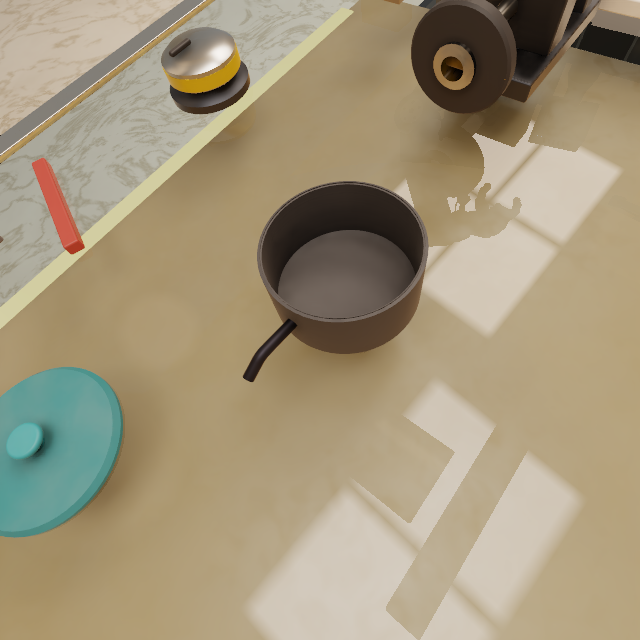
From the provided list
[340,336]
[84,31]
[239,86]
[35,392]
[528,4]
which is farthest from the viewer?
[84,31]

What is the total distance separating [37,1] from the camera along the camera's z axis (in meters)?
2.31

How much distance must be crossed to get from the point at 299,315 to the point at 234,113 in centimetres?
38.3

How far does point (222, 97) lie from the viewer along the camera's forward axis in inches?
16.33

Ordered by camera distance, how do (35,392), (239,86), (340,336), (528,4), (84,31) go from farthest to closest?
(84,31) > (239,86) > (528,4) > (35,392) > (340,336)

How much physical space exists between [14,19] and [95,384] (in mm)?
2999

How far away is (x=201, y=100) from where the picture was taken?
0.41 meters

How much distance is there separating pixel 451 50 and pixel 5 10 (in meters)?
3.14

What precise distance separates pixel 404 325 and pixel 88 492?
234 mm

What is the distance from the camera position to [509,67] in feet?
1.01

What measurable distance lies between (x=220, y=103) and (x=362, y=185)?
225mm

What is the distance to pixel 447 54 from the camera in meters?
0.32

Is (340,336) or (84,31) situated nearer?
(340,336)

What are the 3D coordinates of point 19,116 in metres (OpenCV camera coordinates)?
(-1.349, -0.913, 1.836)

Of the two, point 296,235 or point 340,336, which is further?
point 296,235

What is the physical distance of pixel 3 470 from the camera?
0.27 metres

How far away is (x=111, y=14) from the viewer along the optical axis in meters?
2.14

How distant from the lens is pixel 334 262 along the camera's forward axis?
320 millimetres

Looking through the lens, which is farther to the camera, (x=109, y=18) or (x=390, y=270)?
(x=109, y=18)

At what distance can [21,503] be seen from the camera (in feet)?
0.86

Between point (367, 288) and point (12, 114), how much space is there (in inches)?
90.08

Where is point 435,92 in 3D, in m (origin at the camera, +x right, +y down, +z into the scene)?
(0.102, -0.201, 0.362)

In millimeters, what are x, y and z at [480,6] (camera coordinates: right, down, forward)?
(114, -222, 290)
